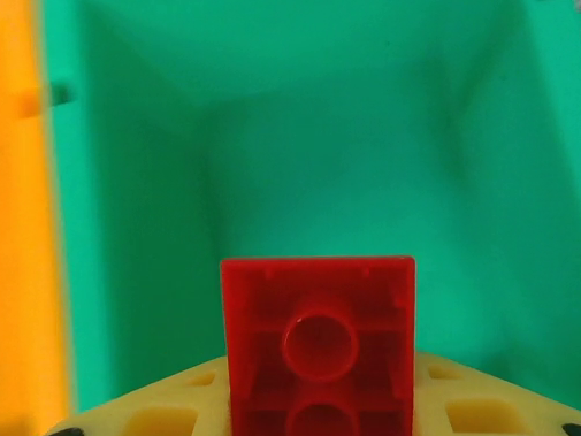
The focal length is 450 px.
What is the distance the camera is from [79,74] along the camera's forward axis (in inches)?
4.26

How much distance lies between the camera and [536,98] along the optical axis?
0.305 ft

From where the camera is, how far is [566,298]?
0.321 ft

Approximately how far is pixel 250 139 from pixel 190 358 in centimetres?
8.3

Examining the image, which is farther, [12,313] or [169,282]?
[12,313]

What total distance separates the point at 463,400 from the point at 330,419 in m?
0.020

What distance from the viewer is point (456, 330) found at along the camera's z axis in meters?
0.156

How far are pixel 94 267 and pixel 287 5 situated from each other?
0.082 m

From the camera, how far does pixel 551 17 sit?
8.9 centimetres

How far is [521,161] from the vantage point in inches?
4.21

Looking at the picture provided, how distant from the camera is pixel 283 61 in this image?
14.8 cm

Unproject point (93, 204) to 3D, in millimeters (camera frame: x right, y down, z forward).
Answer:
(-44, -3, 103)

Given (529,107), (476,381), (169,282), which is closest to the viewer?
(476,381)

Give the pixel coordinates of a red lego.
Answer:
(319, 374)

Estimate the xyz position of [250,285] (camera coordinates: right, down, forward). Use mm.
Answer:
(-6, 10, 64)

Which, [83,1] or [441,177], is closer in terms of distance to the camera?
[83,1]

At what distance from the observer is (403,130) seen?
0.165 meters
